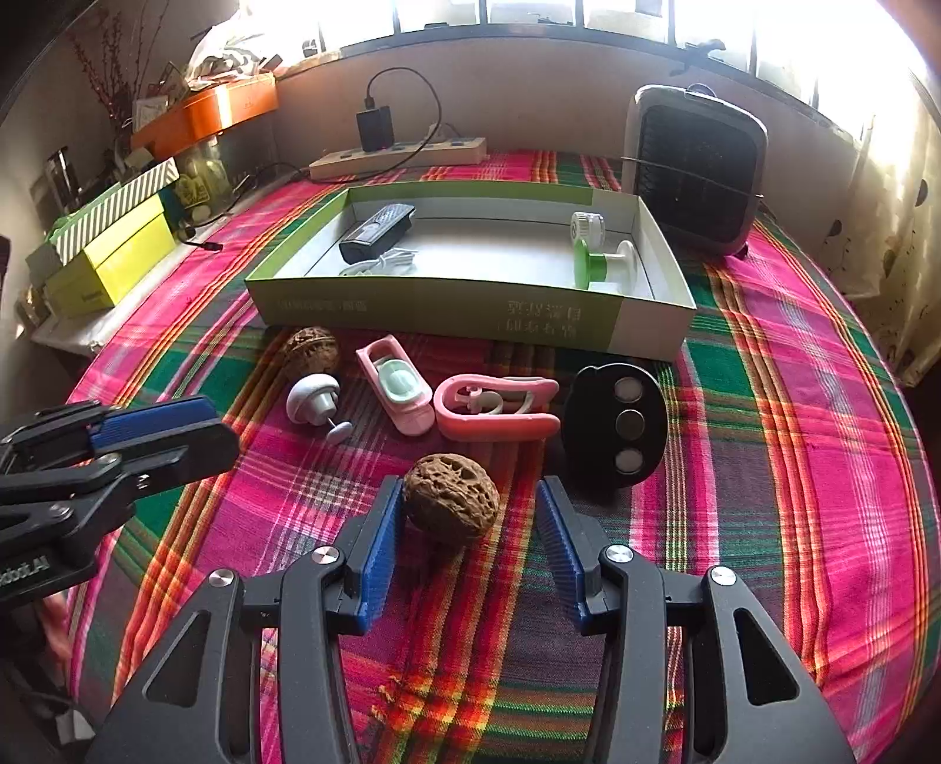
Input: Relative to the dark remote, does the walnut belong to the foreground or the background of the shot?
A. the background
B. the foreground
Output: B. the foreground
Input: If a depth cutoff kept only the closer of the dark remote and the walnut, would the dark remote be kept?
A. yes
B. no
Output: B. no
Input: If a banner gradually covered the image from the bottom up, which of the dark remote or the walnut would be hidden first?
A. the dark remote
B. the walnut
Output: B. the walnut
Input: Scanning the photo from top to bottom, do you reach the walnut after the dark remote?
A. no
B. yes
Output: B. yes
